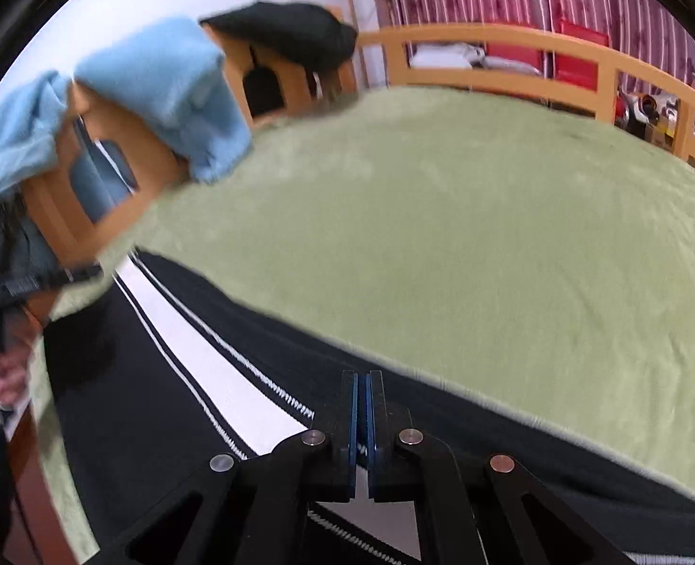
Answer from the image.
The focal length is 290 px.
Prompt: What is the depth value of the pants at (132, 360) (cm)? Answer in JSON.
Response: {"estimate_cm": 21.6}

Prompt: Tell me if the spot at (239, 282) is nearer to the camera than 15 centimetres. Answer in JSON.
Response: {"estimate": false}

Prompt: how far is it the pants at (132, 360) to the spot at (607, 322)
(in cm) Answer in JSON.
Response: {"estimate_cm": 41.0}

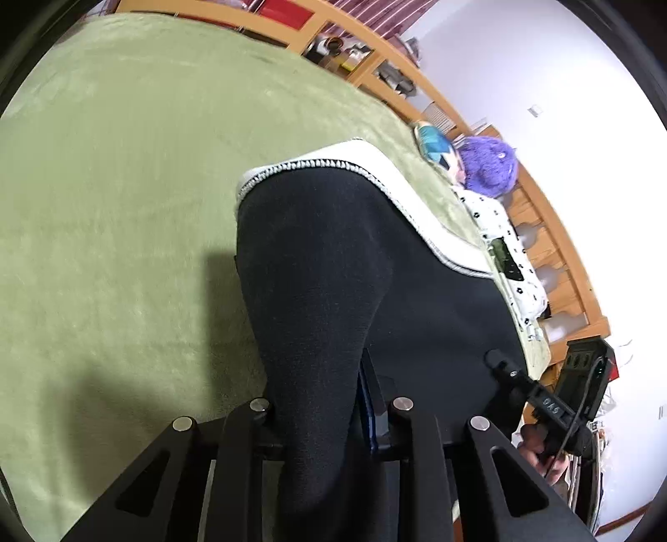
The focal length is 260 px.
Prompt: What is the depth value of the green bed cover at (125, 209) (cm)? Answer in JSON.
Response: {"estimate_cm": 14.5}

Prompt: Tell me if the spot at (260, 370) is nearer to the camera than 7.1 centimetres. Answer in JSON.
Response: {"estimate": false}

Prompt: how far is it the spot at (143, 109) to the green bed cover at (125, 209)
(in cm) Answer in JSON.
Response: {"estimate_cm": 16.8}

